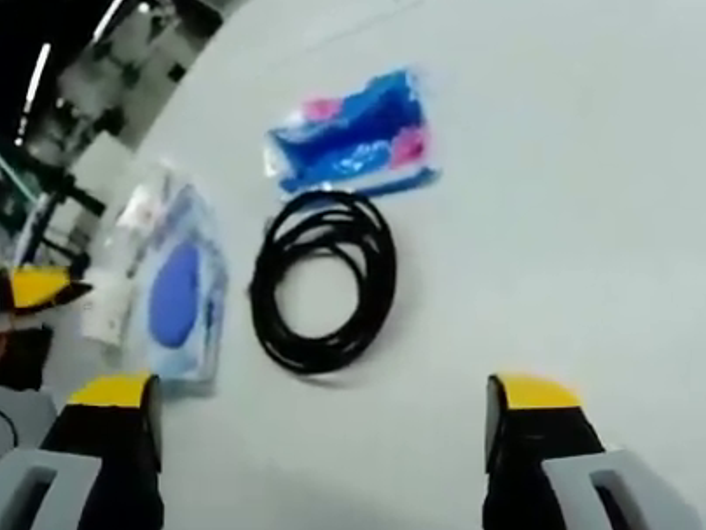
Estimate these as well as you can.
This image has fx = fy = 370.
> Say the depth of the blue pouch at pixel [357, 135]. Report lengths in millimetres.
248 millimetres.
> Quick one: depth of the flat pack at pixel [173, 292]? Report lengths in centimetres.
31.5 centimetres.
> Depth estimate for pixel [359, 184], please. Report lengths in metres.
0.244 metres.
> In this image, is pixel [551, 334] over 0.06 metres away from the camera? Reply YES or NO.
YES.
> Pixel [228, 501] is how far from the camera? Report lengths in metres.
0.194 metres.
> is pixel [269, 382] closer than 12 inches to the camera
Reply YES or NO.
YES.
